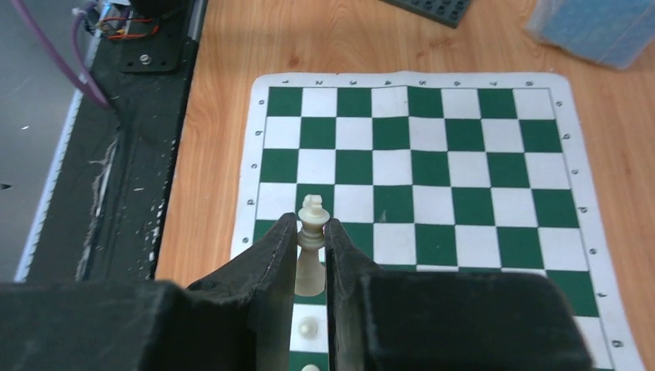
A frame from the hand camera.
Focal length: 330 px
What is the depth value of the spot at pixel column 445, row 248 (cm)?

roughly 29.6 centimetres

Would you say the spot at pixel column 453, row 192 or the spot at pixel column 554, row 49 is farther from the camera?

the spot at pixel column 554, row 49

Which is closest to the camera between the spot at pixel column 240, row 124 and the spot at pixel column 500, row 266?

the spot at pixel column 500, row 266

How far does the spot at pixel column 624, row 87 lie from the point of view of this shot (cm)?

roughly 34.0 centimetres

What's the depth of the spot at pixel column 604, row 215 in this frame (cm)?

roughly 29.8 centimetres

